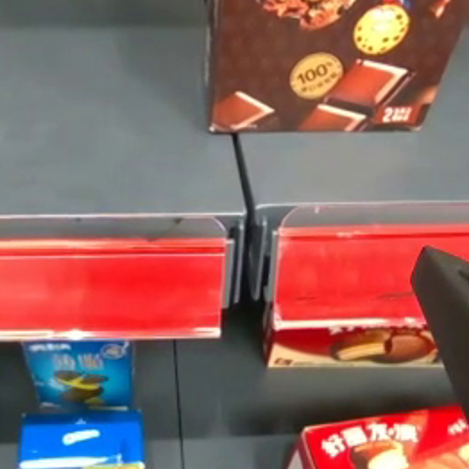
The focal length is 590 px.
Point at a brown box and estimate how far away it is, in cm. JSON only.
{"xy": [335, 29], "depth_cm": 21.0}
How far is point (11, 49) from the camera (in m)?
0.286
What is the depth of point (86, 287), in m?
0.228
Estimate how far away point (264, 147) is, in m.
0.239
